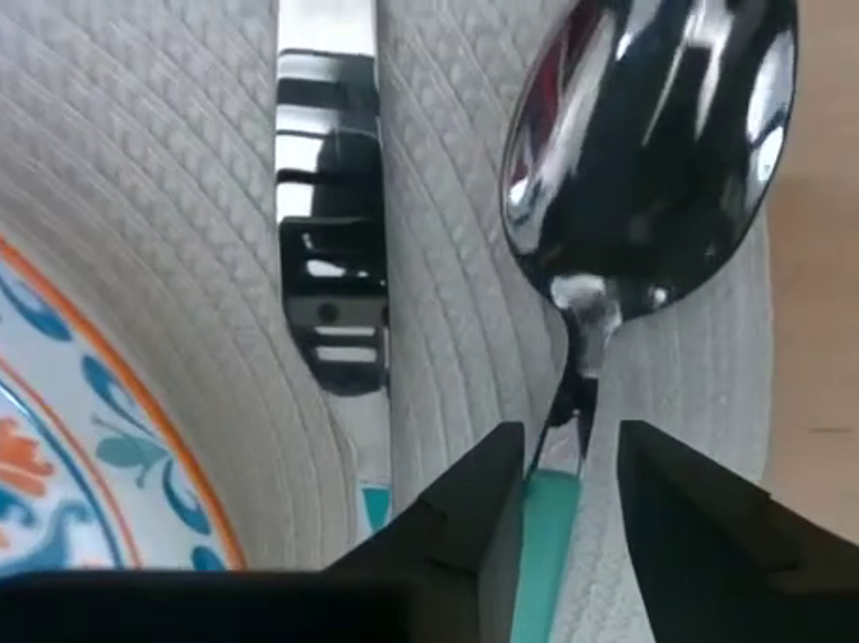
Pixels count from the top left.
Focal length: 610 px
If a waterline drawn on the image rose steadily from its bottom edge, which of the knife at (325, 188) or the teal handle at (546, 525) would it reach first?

the teal handle

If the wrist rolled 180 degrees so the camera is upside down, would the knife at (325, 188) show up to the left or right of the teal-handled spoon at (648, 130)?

right

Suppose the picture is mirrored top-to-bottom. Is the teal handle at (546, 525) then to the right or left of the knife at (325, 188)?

right

